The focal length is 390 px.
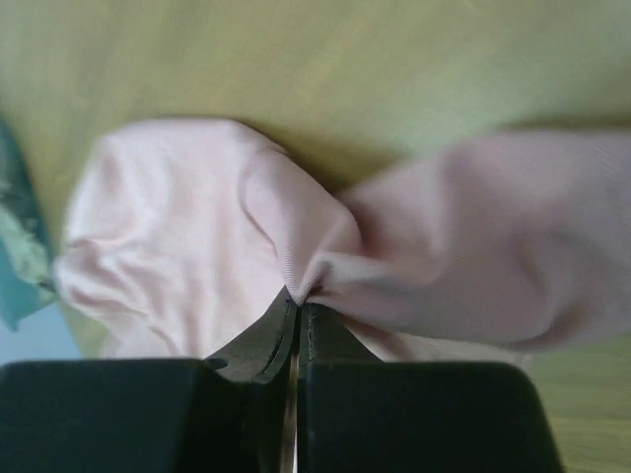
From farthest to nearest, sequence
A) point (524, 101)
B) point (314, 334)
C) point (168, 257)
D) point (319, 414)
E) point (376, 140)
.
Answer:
point (168, 257) → point (376, 140) → point (524, 101) → point (314, 334) → point (319, 414)

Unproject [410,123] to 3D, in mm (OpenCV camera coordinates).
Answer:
(35, -44, 148)

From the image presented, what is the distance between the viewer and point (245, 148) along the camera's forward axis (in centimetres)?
20.1

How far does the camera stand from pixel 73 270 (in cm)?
31.3

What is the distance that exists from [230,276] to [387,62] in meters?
0.152

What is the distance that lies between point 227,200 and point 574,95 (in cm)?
16.9

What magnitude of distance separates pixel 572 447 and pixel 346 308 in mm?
104

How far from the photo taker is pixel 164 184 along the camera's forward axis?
25.6cm

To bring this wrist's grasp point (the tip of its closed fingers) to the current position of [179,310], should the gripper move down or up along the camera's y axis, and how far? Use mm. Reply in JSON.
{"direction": "down", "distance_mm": 32}

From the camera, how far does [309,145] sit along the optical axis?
18.7 centimetres

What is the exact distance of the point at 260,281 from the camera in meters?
0.220

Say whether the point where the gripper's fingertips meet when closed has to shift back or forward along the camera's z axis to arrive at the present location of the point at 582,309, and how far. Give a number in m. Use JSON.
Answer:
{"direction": "back", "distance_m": 0.028}

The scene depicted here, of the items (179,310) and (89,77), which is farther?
(89,77)

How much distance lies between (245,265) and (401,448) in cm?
20.4

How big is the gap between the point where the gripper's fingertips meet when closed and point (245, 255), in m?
0.085

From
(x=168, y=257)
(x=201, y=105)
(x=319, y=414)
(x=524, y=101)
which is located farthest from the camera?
(x=168, y=257)

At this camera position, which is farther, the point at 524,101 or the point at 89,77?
the point at 89,77

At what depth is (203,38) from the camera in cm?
21.4

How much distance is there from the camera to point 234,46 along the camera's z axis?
199 mm

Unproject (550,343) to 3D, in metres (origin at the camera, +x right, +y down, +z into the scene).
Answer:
(0.079, 0.035, 0.130)

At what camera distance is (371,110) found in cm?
15.8

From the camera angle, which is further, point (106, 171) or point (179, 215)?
point (106, 171)

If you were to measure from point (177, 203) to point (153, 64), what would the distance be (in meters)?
0.094

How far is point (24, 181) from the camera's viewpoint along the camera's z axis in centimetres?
55.5

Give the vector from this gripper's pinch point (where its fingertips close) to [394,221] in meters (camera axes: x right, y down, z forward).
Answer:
(0.035, -0.026, 0.003)

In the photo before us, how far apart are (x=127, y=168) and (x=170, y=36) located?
0.095 m

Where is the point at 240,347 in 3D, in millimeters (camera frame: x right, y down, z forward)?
(-17, 23, 84)
